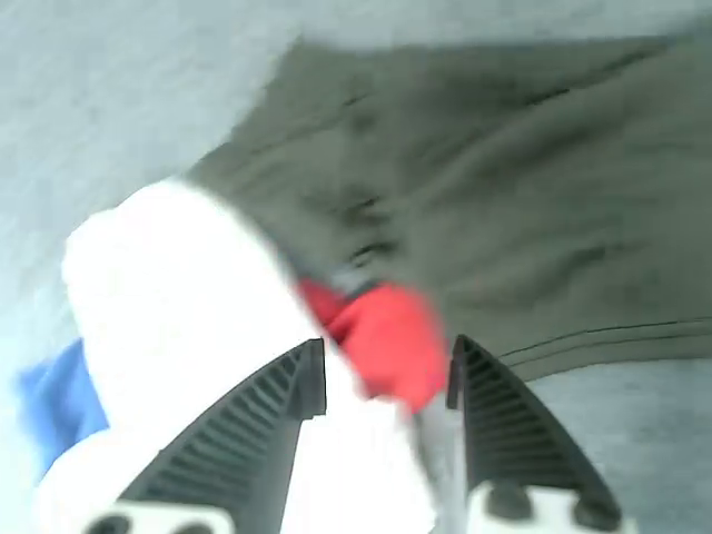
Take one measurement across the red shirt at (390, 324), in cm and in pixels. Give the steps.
True span: about 5.0 cm
Edge pixels: (344, 356), (424, 302)
Apparent span = sqrt((424 - 344)^2 + (356 - 302)^2) = 97 px
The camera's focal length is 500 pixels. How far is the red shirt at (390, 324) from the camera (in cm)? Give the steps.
Distance = focal length * true span / apparent span = 500 * 5.0 / 97 = 25.8 cm
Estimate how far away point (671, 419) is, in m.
0.251
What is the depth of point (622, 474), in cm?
25.7
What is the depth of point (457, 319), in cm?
26.2
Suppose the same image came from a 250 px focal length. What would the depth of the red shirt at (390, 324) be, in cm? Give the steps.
Distance = focal length * true span / apparent span = 250 * 5.0 / 97 = 12.9 cm
